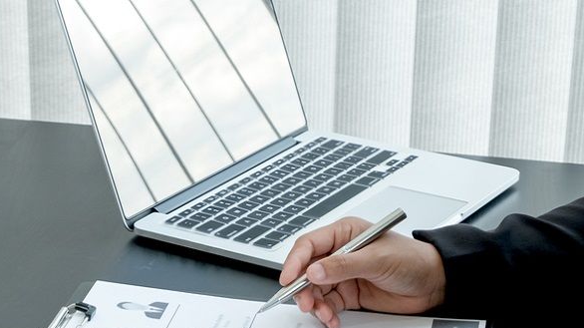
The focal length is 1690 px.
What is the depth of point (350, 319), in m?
1.090
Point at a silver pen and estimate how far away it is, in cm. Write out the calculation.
Position in the image: (343, 250)
Endpoints: (258, 312), (403, 211)
Apparent size = √((403 - 258)² + (312 - 211)²) = 177 px
Physical size ≈ 11.5 cm
Distance from the camera = focal length · physical size / apparent size = 1690 · 11.5 / 177 = 109.8 cm
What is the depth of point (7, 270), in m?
1.175
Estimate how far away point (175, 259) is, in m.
1.182
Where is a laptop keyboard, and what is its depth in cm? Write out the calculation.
Position in the image: (290, 192)
Endpoints: (166, 222), (416, 157)
Apparent size = √((416 - 166)² + (222 - 157)²) = 258 px
Physical size ≈ 19.3 cm
Distance from the camera = focal length · physical size / apparent size = 1690 · 19.3 / 258 = 126.4 cm
